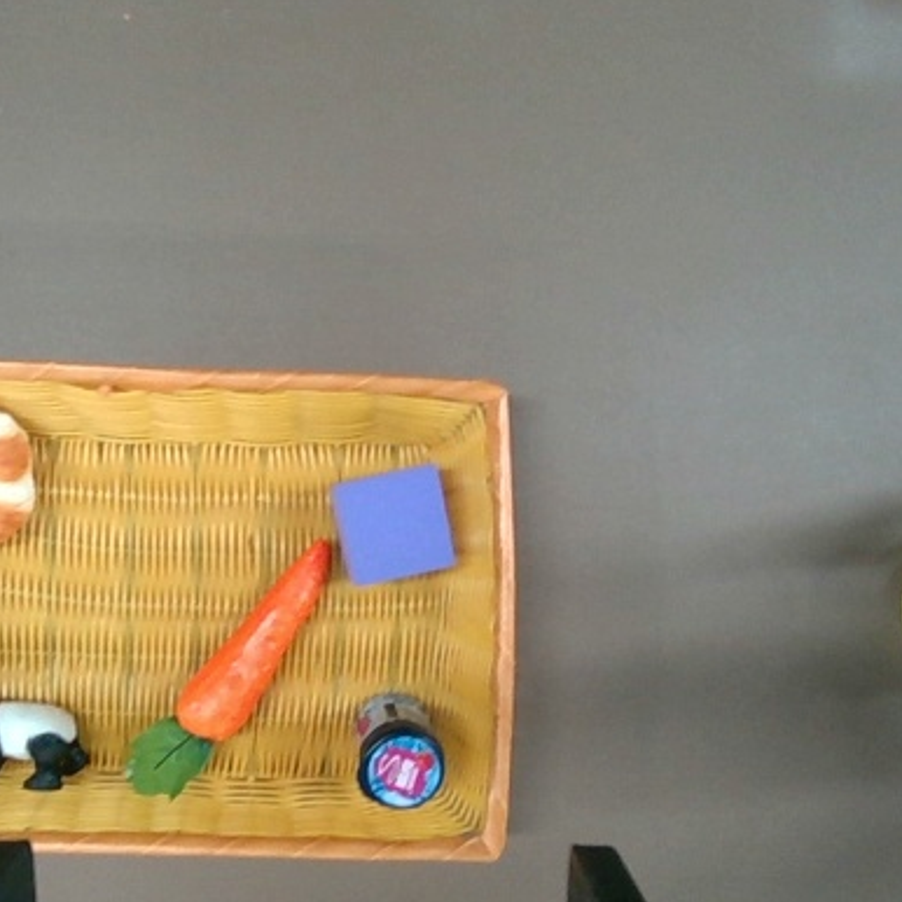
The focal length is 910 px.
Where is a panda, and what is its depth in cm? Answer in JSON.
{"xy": [26, 732], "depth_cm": 54.4}
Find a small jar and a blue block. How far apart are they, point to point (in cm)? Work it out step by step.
Small jar: pixel (400, 774), depth ≈ 50.4 cm
Blue block: pixel (389, 512), depth ≈ 51.7 cm
Difference in the image plane ≈ 14.6 cm
Depth difference = 51.7 - 50.4 = 1.3 cm
Straight-line distance = √(difference in the image plane² + depth difference²) = √(14.6² + 1.3²) = 14.7 cm
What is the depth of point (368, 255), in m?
0.58
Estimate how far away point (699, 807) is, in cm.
61.4
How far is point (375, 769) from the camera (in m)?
0.50
